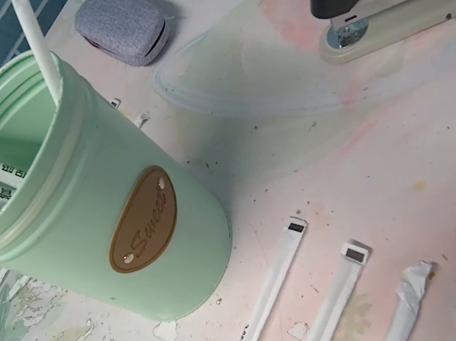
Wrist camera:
Depth estimate for the brown oval label, please. Report lengths in centimetres. Answer in a sentence. The distance between the lens and the brown oval label is 21.4 centimetres.
Which has more distance from the camera: the grey pouch or the mint-green storage cup? Answer in a sentence. Between the mint-green storage cup and the grey pouch, the object deeper in the scene is the grey pouch.
